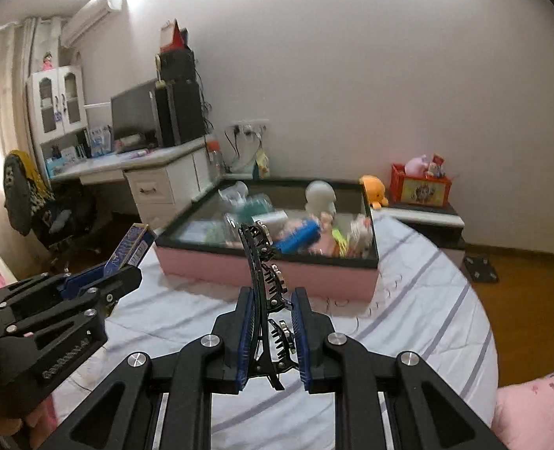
From the camera's point of view, is the spot at (194, 254) more than 0.5 metres away?
=> nope
What's the distance to the spot at (312, 158) from the camera position, in m? Digits only.
=> 1.375
What is the true 3D distance from the spot at (76, 142) to the spot at (312, 158), in m? Digits only.
=> 2.237
If I'm looking through this camera, how far away is the spot at (184, 177), in m? Digits only.
=> 1.198
